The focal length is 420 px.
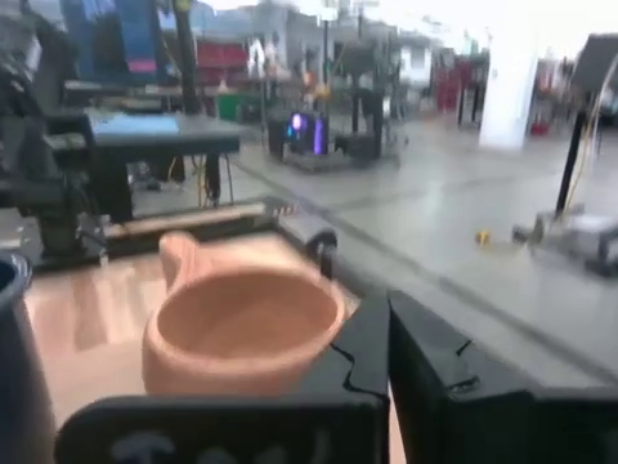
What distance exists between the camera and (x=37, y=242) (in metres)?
0.736

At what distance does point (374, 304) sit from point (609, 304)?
2.545 metres

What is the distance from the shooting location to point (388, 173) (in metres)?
4.416

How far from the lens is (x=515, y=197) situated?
11.970ft

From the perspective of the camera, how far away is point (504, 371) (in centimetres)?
6.2

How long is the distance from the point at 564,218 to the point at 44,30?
10.534 feet

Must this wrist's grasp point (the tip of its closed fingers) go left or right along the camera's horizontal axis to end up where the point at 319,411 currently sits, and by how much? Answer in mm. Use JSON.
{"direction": "left", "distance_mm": 19}

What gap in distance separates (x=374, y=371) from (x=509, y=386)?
0.020 metres

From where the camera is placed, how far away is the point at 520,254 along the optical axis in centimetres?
261.1

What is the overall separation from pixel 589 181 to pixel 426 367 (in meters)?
4.577

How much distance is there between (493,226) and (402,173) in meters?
1.541

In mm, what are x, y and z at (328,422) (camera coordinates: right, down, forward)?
(2, 16, 35)

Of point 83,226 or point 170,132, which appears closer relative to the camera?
point 83,226

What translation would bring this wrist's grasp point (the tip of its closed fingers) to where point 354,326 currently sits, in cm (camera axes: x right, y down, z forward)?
(-1.0, 0.0, -2.7)

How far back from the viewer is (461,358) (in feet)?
0.218

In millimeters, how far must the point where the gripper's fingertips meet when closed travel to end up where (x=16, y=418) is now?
156

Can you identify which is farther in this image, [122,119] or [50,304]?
[122,119]

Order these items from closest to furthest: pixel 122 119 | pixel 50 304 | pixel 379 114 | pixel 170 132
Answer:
pixel 50 304 → pixel 170 132 → pixel 122 119 → pixel 379 114

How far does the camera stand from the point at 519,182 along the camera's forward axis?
402.7 centimetres

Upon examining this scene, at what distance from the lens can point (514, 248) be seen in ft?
8.903

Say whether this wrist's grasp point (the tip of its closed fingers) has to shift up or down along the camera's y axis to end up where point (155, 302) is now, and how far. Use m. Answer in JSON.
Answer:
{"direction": "down", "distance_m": 0.079}

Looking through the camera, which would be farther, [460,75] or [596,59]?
[460,75]

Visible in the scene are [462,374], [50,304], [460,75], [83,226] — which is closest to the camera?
[462,374]

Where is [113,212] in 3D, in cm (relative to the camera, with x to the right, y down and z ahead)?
(-46.8, -4.8, 104.3)

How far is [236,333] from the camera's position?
225 mm

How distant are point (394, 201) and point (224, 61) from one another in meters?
3.109

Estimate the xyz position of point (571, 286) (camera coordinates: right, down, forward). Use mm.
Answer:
(1484, 310, 2230)
